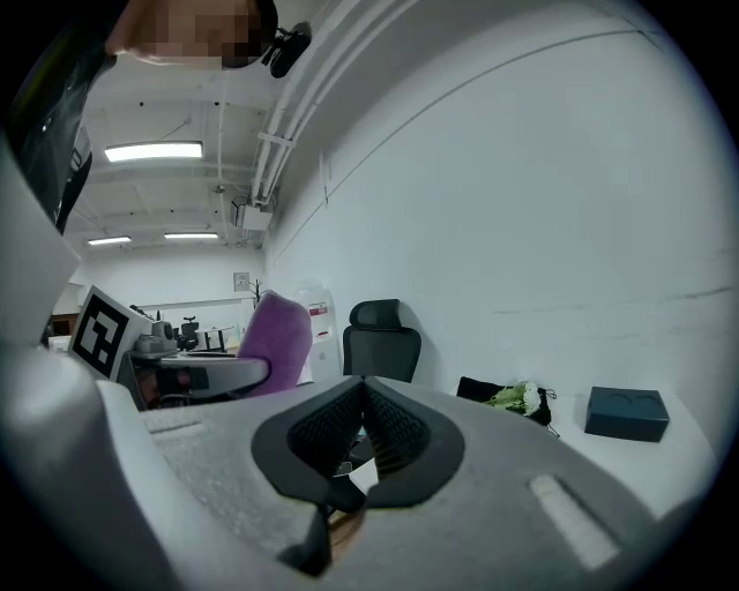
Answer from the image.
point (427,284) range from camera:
79.9 centimetres
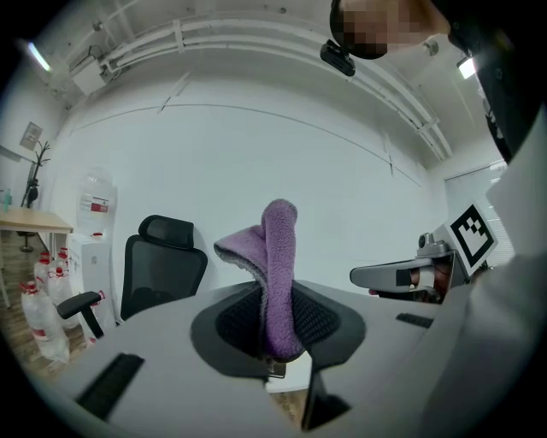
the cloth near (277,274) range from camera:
9.6 centimetres
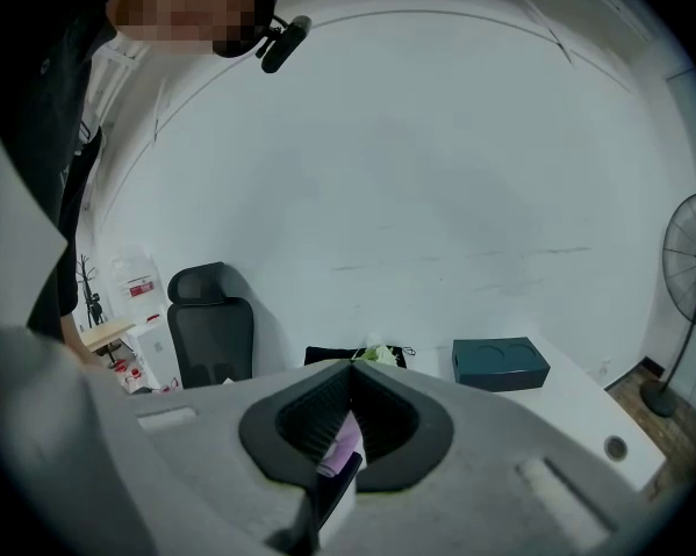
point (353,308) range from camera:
57.2 centimetres
